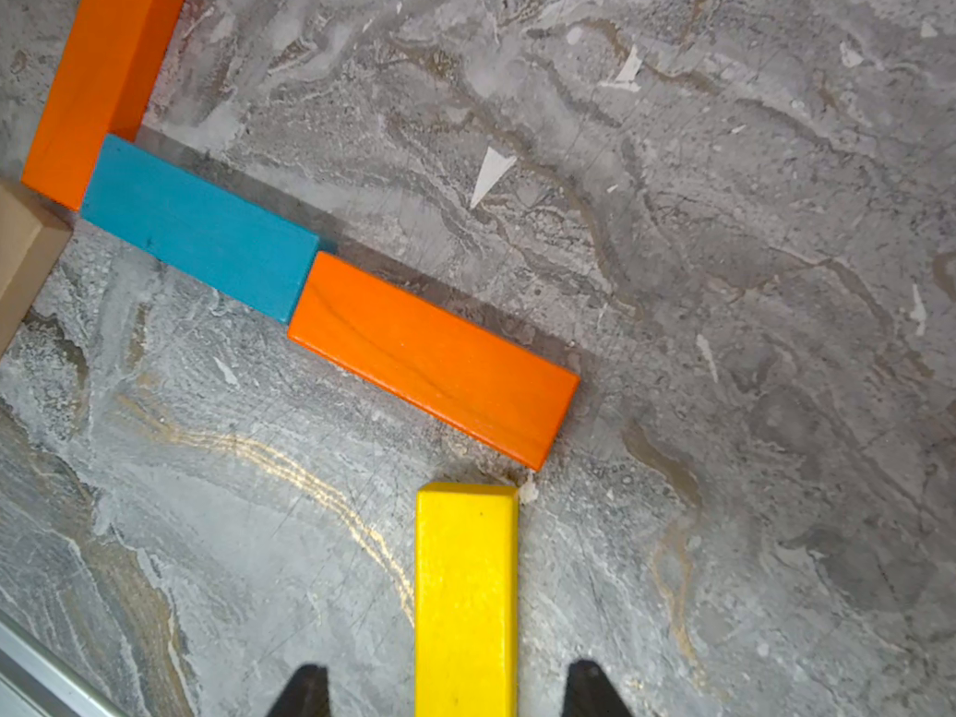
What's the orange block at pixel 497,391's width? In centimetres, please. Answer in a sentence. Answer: Edge to edge, the orange block at pixel 497,391 spans 2.8 centimetres.
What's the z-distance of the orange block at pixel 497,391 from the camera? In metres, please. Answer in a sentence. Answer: The orange block at pixel 497,391 has a depth from the camera of 0.183 metres.
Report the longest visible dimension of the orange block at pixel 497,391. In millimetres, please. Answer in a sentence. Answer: The physical length of the orange block at pixel 497,391 comes to roughly 89 millimetres.
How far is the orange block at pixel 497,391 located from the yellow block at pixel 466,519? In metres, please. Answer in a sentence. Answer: The Euclidean distance from the orange block at pixel 497,391 to the yellow block at pixel 466,519 measures 0.036 metres.
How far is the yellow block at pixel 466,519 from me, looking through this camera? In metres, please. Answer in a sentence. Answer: From the lens, the yellow block at pixel 466,519 is about 0.183 metres away.
